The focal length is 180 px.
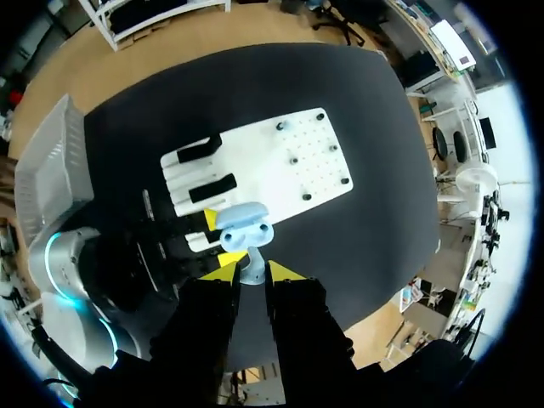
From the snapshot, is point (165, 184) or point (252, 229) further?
point (165, 184)

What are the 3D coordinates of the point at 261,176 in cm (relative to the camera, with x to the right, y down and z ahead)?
(0.1, -3.4, 27.3)

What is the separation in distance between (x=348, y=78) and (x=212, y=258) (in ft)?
1.444

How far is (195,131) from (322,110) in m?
0.226

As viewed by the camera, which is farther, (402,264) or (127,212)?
(402,264)

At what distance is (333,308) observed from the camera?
303 mm

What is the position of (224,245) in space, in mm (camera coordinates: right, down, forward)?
(-32, 42, 158)

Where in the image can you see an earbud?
(251, 268)

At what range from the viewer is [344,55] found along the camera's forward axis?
1.012 feet

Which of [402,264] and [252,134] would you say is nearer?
[252,134]

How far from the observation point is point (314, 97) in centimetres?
29.3

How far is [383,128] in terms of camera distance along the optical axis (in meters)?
0.320

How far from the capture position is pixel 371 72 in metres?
0.320

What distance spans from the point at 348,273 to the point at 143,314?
42.0 centimetres

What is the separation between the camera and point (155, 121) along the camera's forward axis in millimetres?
253

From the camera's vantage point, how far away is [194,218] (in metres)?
0.162

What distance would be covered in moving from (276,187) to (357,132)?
0.208 m

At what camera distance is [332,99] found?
299mm
